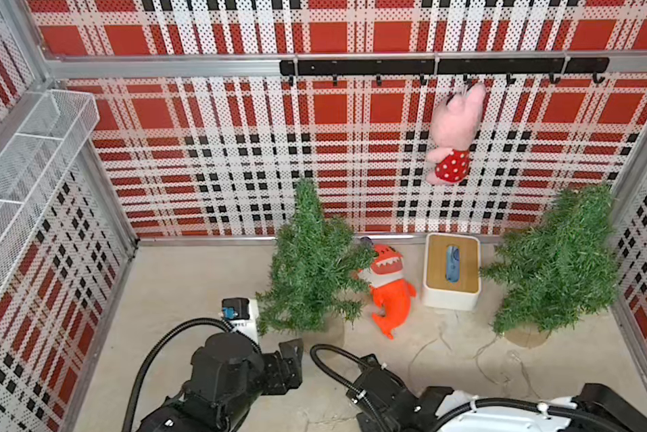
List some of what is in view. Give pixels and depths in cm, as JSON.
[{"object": "white wooden tissue box", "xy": [452, 278], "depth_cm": 108.0}, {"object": "red shark plush toy", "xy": [394, 294], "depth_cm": 107.7}]
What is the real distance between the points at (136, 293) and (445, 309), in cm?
70.8
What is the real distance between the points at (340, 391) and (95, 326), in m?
0.589
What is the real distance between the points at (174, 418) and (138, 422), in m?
0.041
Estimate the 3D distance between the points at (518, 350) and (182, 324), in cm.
69.3
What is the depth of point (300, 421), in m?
0.936
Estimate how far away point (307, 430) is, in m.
0.920
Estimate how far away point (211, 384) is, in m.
0.562
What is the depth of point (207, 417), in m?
0.580
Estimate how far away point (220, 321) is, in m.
0.659
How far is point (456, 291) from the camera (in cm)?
106.5
